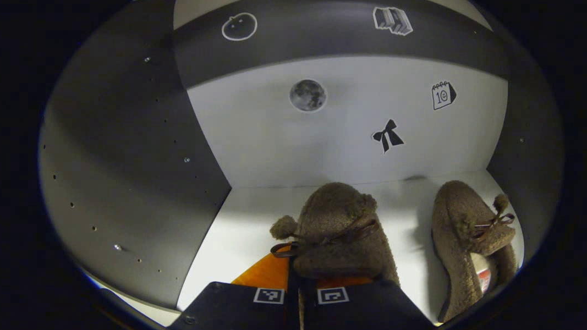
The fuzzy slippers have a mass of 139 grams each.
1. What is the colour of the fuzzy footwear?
Brown.
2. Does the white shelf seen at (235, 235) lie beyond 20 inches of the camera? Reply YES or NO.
NO
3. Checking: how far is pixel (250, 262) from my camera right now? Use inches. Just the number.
7.3
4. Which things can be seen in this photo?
A pair of fuzzy slippers, several stickers or printed pictures on a pale back panel, dark side panels with small holes, and a gripper with square markers are in view.
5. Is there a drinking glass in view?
No, there is not.
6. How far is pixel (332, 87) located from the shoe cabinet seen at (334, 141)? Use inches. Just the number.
2.9
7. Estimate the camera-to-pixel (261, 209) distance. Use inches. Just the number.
10.2
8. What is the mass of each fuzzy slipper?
139 grams.
